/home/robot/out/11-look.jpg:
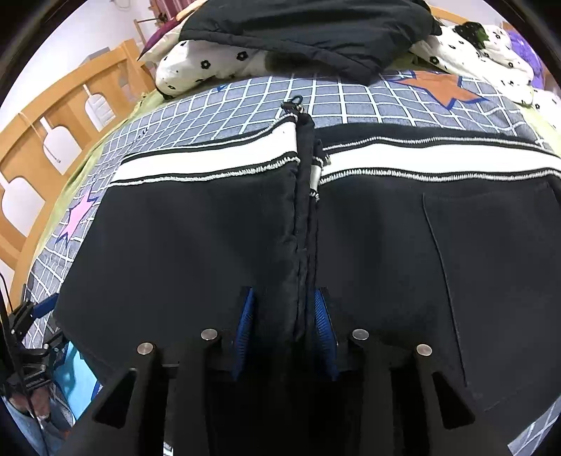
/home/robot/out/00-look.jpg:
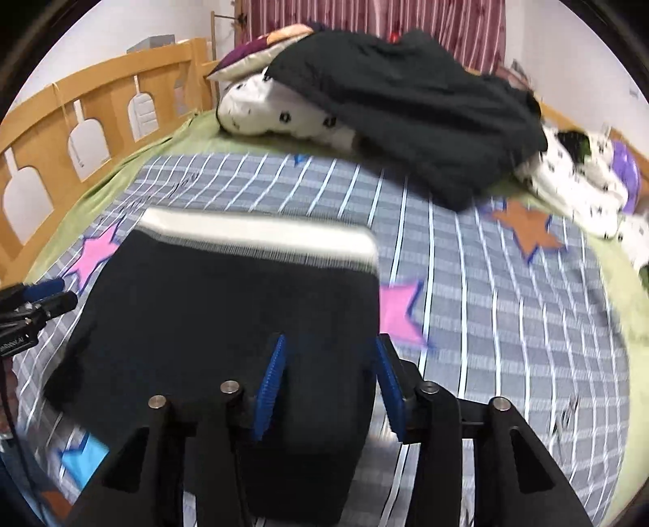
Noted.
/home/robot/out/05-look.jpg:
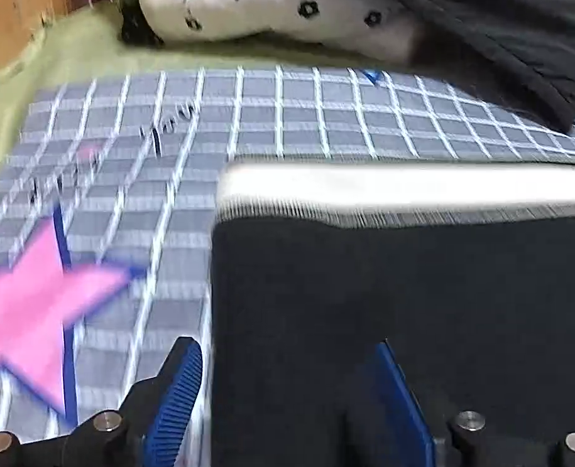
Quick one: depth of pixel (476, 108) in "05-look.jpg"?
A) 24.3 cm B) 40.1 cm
B
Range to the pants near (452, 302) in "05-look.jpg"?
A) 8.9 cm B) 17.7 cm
B
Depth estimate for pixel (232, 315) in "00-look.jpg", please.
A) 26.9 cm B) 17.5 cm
B
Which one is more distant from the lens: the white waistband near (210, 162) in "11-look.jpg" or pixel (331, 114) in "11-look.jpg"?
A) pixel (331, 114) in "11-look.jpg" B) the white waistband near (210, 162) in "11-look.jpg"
A
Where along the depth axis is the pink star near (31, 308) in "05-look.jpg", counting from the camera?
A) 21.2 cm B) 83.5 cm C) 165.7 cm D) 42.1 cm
A
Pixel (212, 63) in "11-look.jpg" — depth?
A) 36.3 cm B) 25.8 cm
A
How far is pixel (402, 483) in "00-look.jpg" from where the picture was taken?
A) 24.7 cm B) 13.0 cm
B
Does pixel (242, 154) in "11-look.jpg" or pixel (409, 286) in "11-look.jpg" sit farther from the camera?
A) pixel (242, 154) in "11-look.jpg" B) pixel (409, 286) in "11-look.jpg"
A
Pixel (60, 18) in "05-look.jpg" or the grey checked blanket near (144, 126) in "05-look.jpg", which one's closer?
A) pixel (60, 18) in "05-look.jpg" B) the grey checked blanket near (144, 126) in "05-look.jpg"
B
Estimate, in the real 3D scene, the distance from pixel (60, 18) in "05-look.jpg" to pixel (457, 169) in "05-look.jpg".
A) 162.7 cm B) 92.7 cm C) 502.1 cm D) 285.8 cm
B
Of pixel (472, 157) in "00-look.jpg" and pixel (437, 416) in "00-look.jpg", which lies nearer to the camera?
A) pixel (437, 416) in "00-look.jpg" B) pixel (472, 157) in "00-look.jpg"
A
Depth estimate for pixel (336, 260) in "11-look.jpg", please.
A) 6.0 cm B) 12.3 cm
B
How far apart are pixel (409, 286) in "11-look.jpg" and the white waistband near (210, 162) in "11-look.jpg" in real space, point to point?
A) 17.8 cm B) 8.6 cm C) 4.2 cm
A
